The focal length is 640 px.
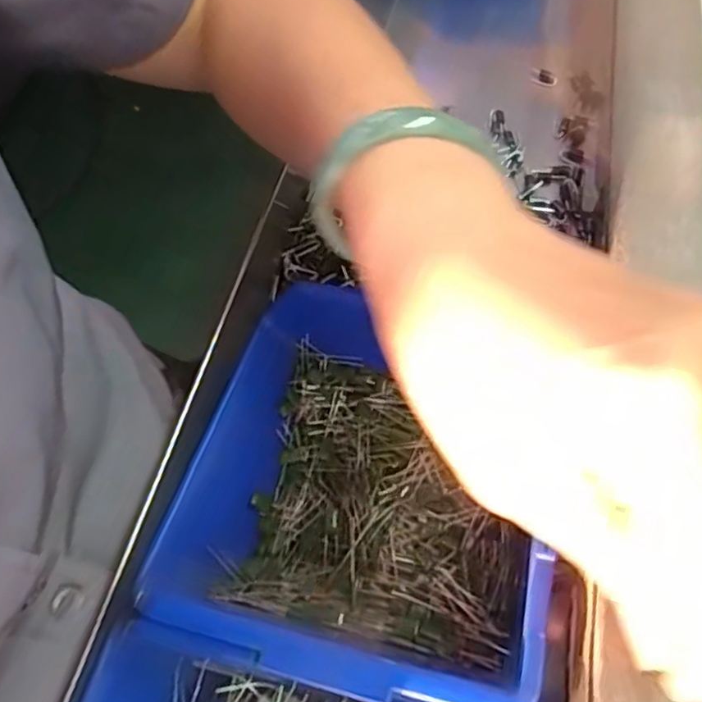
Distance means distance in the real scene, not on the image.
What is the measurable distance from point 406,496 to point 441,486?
0.01 metres

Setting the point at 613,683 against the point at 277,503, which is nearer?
the point at 613,683

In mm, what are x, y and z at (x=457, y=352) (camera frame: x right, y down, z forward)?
(24, 0, 139)

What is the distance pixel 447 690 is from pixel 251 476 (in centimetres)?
11.9

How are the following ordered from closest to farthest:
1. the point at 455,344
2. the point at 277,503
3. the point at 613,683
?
the point at 455,344, the point at 613,683, the point at 277,503

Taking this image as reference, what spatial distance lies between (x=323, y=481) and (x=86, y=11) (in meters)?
0.19

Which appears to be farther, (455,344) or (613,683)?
(613,683)

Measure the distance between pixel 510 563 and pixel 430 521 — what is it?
0.113 ft

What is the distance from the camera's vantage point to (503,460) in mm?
143

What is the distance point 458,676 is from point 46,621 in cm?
16.5

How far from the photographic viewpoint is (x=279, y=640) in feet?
0.64

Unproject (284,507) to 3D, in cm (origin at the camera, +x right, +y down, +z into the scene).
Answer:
(-2.2, 5.8, 26.4)

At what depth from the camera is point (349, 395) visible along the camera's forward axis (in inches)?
10.77

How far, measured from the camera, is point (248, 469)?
27.0 cm

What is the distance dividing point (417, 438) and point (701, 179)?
0.513 feet

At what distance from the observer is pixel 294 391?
0.901ft

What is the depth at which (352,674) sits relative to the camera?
18.5cm

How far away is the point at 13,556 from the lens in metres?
0.20

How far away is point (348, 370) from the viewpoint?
0.908 feet

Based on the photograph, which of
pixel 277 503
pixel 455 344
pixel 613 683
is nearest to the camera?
pixel 455 344

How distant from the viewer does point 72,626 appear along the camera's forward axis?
0.28m

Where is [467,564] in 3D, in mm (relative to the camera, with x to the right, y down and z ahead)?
(44, 75, 238)
